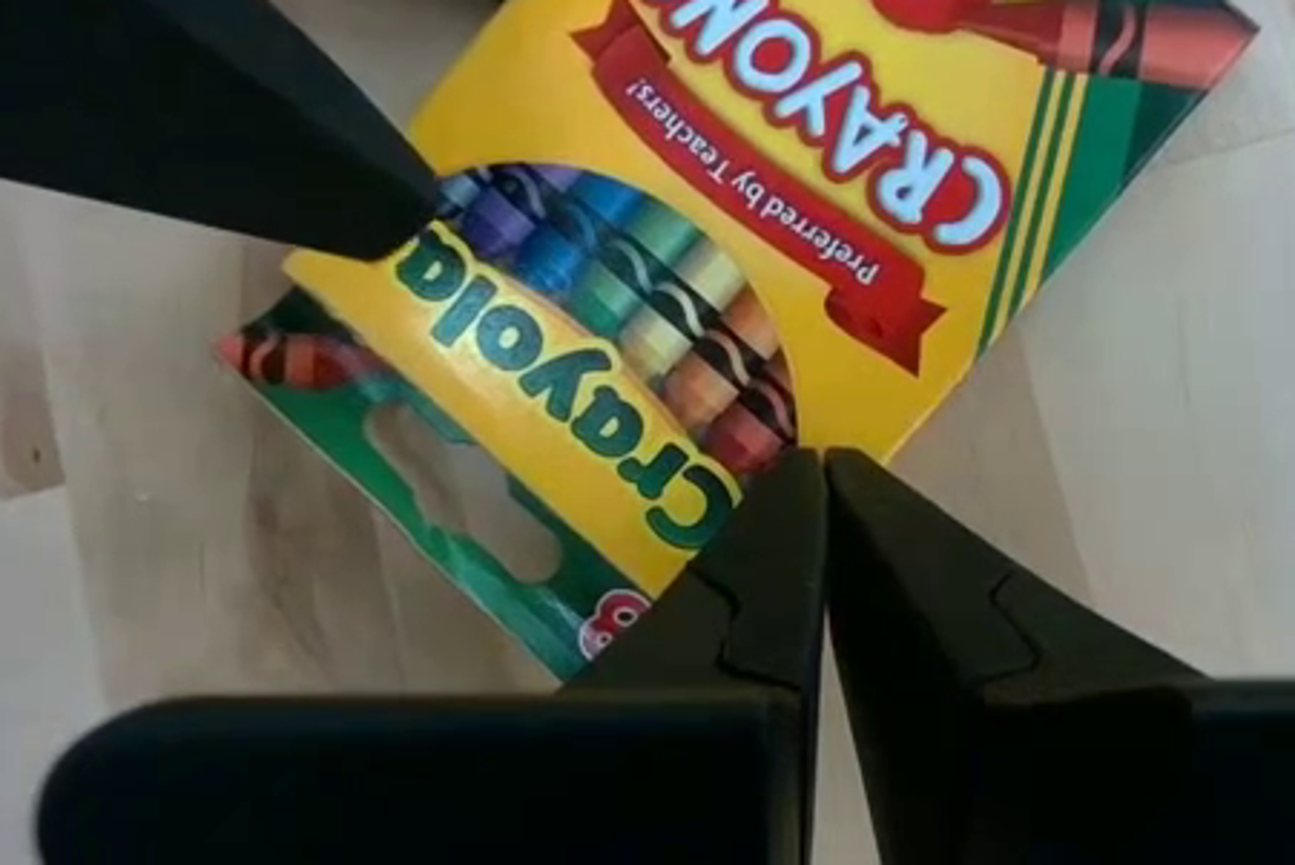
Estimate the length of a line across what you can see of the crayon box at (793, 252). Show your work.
True size: about 6.9 cm
Edge pixels: (507, 6), (949, 386)
Size in pixels = sqrt((949 - 507)^2 + (386 - 6)^2) = 583 px
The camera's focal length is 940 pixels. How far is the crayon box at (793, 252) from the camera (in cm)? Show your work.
Depth = focal length * true size / size in pixels = 940 * 6.9 / 583 = 11.1 cm
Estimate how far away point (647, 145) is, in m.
0.11
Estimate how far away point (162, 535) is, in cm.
12.6
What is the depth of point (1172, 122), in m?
0.11
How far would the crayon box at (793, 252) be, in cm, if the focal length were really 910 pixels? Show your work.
Depth = focal length * true size / size in pixels = 910 * 6.9 / 583 = 10.8 cm
